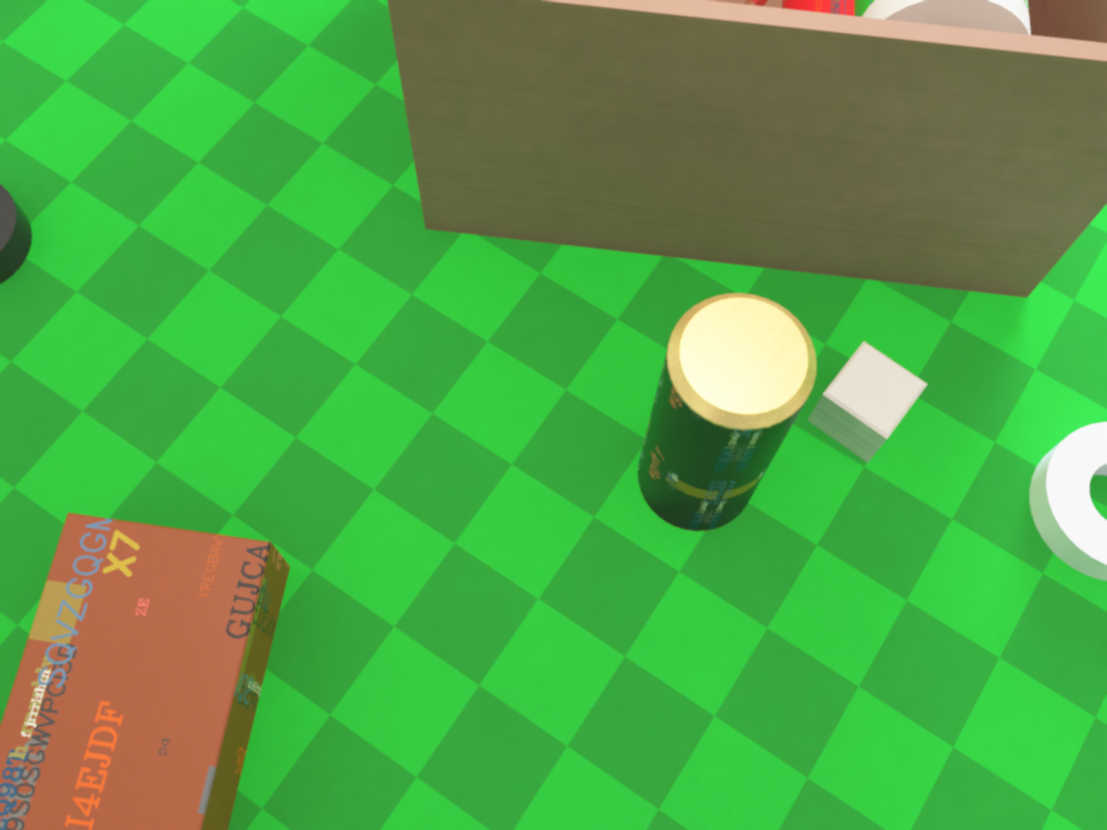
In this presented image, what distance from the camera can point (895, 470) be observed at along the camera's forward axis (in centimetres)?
53.1

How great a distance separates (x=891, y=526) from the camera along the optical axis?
0.52m

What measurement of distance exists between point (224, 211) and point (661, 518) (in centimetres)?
26.8

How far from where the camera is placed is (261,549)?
0.47 metres

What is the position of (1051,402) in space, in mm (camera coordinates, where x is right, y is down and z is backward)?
(236, -6, -545)

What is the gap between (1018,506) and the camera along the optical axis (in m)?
0.53

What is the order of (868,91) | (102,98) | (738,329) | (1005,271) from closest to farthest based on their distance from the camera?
(738,329) < (868,91) < (1005,271) < (102,98)

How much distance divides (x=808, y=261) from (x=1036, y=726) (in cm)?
23.4

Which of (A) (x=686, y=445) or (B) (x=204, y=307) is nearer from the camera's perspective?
(A) (x=686, y=445)

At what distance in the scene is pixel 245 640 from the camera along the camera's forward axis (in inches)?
17.95

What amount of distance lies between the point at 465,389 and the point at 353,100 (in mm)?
177

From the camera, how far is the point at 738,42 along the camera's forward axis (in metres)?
0.42

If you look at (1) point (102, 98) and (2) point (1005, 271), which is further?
(1) point (102, 98)

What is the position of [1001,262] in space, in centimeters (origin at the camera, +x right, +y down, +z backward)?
(21.0, -7.2, -53.9)

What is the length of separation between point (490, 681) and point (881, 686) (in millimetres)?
168

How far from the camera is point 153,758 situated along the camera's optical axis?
0.44m

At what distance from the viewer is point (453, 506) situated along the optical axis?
0.52 m
